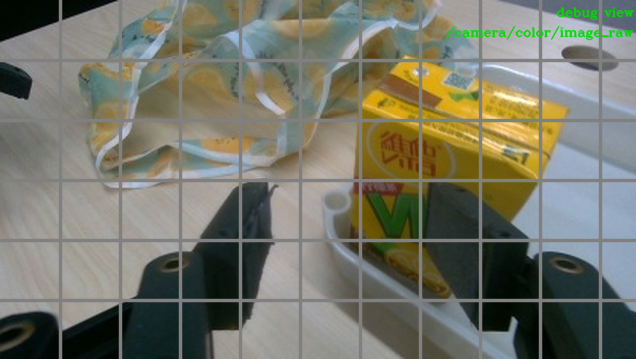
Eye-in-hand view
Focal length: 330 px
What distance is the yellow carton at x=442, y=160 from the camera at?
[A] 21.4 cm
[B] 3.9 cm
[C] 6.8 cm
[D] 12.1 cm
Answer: D
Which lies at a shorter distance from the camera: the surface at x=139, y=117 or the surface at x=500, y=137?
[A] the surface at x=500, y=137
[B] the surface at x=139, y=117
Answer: A
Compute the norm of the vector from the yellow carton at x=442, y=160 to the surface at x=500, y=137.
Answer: 2.0 cm
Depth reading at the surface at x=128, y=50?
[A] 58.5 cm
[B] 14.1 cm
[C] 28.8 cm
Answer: C
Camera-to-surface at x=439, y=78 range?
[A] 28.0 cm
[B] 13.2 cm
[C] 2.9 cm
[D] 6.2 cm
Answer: B
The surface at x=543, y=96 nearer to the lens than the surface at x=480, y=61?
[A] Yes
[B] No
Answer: A
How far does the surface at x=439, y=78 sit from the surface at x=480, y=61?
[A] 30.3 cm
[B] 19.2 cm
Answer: B
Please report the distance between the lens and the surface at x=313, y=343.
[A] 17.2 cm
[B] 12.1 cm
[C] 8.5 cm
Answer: A
